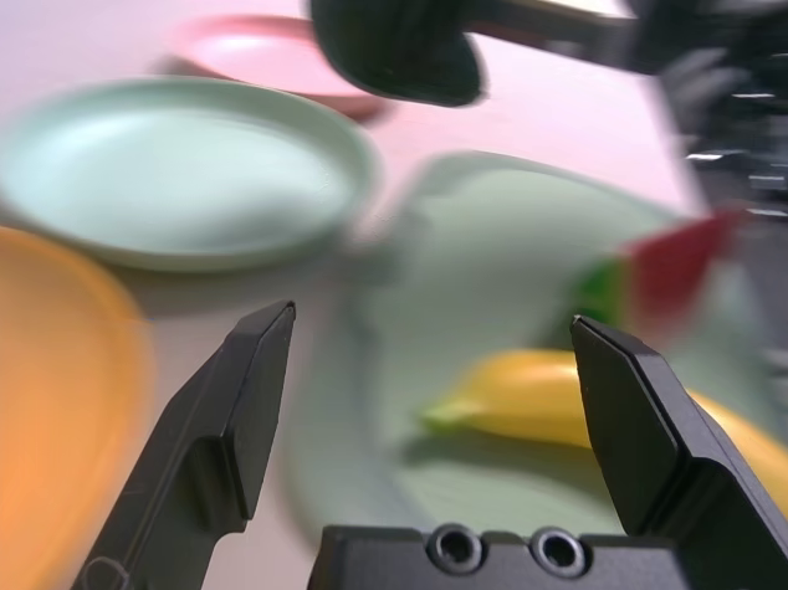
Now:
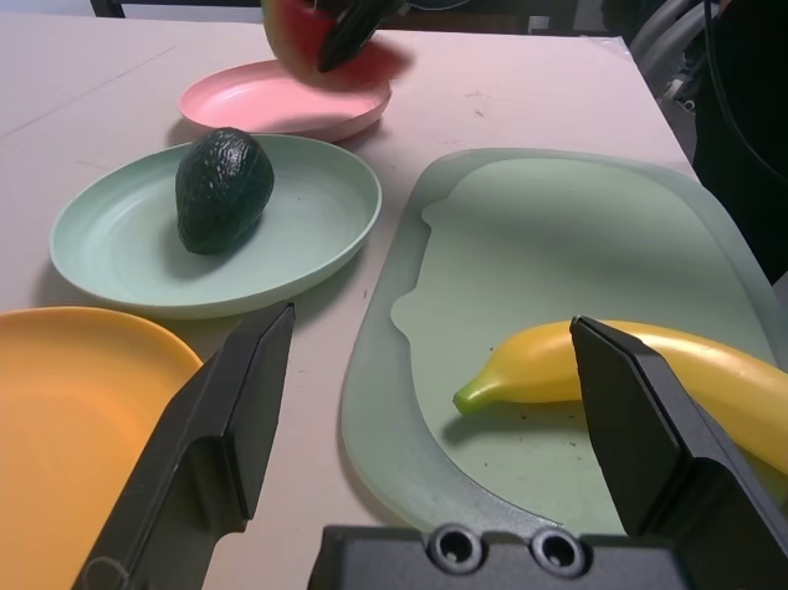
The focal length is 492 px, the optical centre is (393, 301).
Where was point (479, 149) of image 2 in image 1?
[489, 153]
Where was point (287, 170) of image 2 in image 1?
[281, 130]
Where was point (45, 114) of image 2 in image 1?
[28, 17]
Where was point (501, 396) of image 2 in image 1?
[473, 423]
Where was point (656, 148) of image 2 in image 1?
[670, 191]
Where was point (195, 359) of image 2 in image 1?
[126, 314]
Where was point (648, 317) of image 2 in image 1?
hidden
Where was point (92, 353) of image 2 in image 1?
[7, 283]
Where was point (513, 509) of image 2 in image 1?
hidden
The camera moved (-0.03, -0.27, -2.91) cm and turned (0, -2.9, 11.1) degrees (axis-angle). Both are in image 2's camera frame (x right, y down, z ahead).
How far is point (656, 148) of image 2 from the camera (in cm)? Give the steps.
Same point in image 1: (670, 191)
Lens distortion: small
With the camera's turn undone = (670, 191) rotated by (0, 2.9, -11.1) degrees = (676, 133)
Disparity in x = 676 − 656 = 20 px
Pixels from centre = 676 − 393 = 283 px
Depth = (focal length × move right − pixels from centre × move ahead) / disparity = (492 × (-0.03) − 283 × (-2.91)) / 20 = (-14.76 − (-823.53)) / 20 = 808.77 / 20 = 40.4 cm
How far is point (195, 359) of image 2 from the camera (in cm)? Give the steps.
Same point in image 1: (126, 314)
Lens distortion: small
With the camera's turn undone = (126, 314) rotated by (0, 2.9, -11.1) degrees = (164, 361)
Disparity in x = 164 − 195 = -31 px
Pixels from centre = 164 − 393 = -229 px
Depth = (focal length × move right − pixels from centre × move ahead) / disparity = (492 × (-0.03) − (-229) × (-2.91)) / (-31) = (-14.76 − 666.39) / (-31) = -681.15 / (-31) = 22.0 cm
